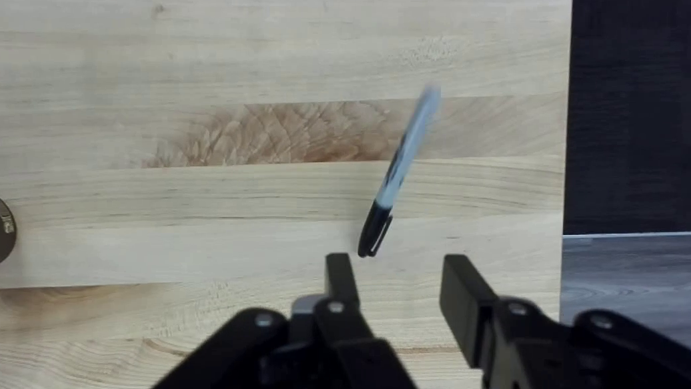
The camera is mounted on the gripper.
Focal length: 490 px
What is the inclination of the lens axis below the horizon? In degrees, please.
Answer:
84
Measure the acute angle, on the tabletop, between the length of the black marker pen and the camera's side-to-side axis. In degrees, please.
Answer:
67
